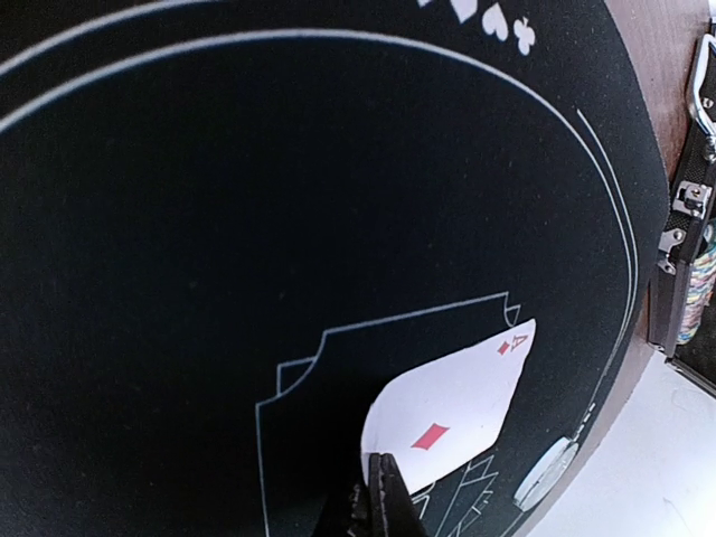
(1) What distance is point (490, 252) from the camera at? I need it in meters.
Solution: About 0.092 m.
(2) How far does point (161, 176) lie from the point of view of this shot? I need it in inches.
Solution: About 1.8 in.
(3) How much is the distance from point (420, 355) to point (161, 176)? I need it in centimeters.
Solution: About 6.9 cm.
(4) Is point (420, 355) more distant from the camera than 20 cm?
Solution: No.
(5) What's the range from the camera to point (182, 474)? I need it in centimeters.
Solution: About 6.4 cm.
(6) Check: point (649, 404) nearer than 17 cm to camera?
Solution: No.
